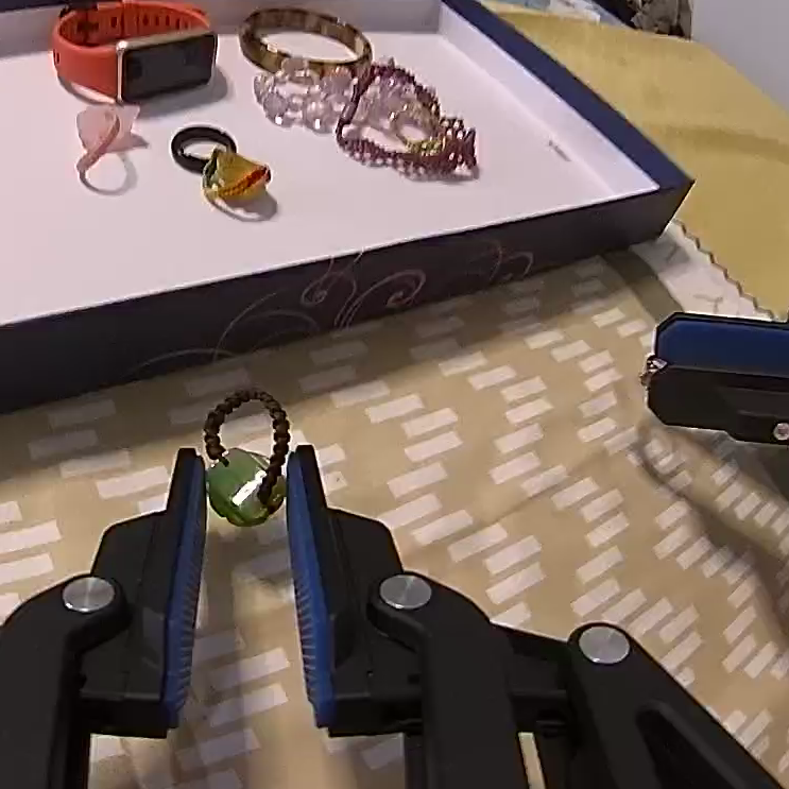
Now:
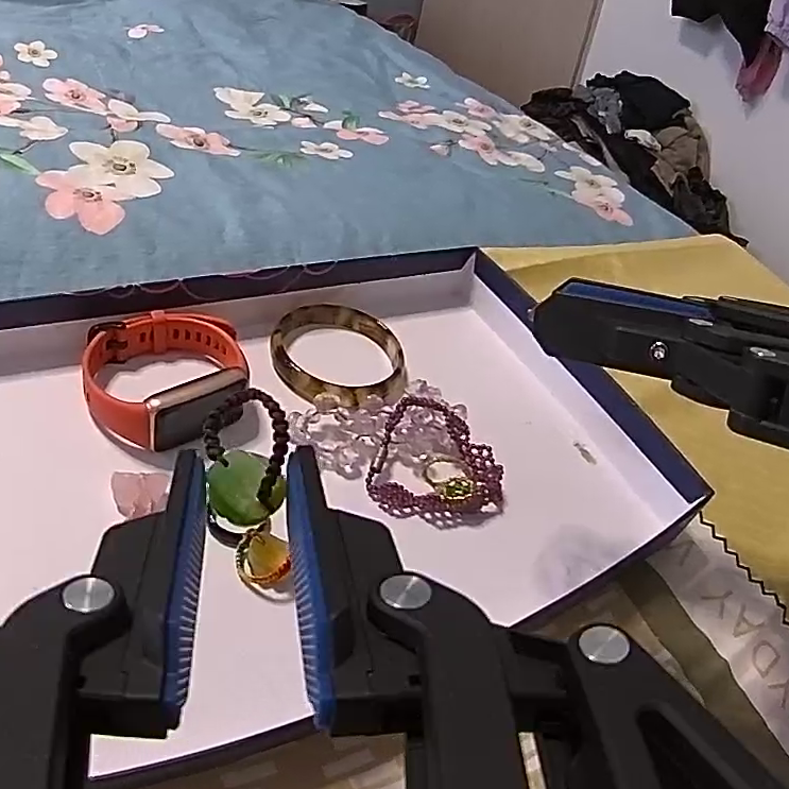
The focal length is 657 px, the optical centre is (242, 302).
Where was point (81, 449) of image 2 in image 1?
[50, 117]
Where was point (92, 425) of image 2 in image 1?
[61, 87]
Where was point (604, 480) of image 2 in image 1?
[578, 175]
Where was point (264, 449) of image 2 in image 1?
[232, 107]
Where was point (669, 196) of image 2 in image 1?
hidden
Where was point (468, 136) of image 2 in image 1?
out of view
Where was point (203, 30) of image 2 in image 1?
out of view
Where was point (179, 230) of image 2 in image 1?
out of view
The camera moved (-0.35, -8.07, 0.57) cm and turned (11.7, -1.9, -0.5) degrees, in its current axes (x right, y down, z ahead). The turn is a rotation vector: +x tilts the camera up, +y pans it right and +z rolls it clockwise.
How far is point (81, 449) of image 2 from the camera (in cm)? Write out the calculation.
Same point in image 1: (50, 117)
Lens distortion: too large to triangulate
Depth by eye ≈ 23.7 cm
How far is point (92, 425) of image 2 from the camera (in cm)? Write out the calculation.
Same point in image 1: (61, 87)
Lens distortion: too large to triangulate
Depth by eye ≈ 24.7 cm
